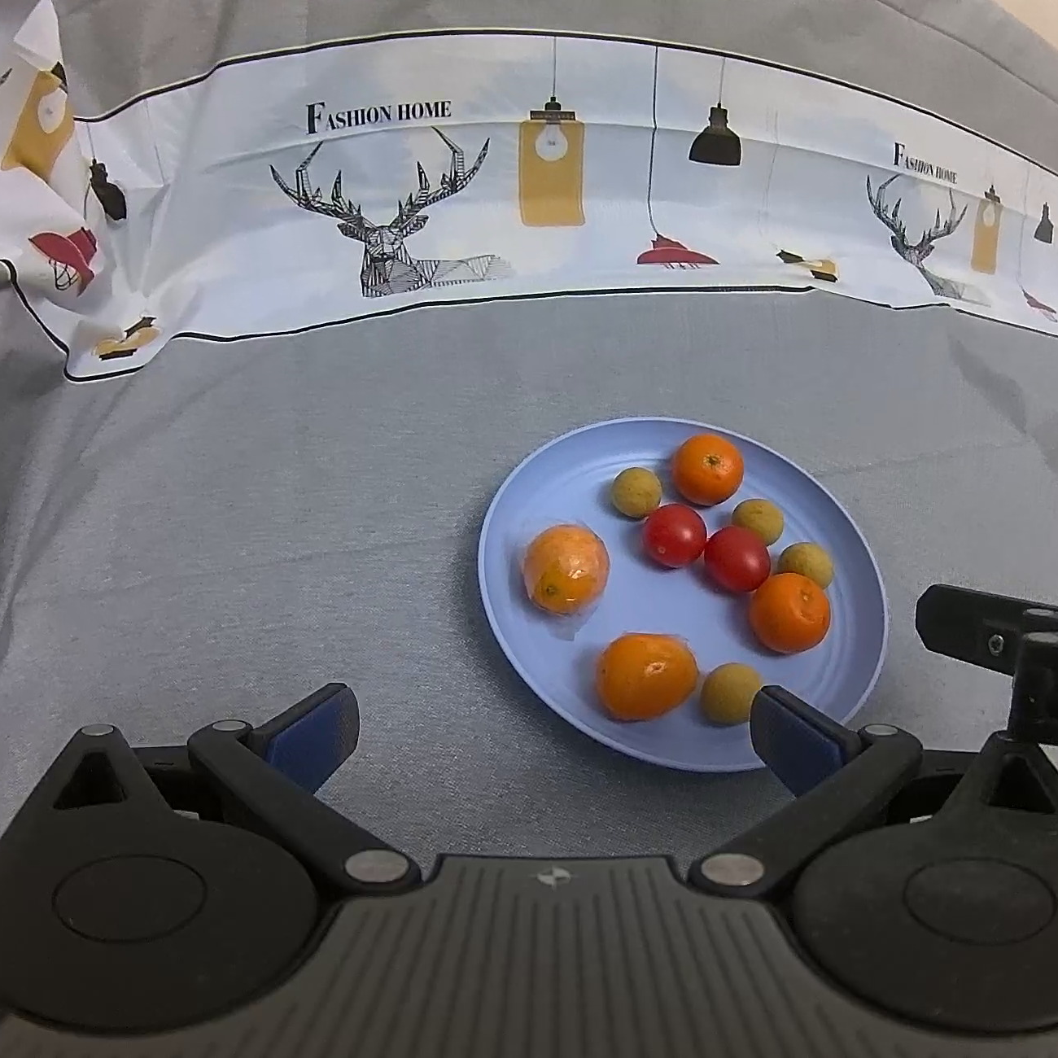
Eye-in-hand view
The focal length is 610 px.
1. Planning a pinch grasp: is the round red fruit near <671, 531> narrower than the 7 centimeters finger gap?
Yes
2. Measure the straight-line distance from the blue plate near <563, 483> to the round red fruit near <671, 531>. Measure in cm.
6.5 centimeters
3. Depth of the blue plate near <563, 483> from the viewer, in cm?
31.9 centimeters
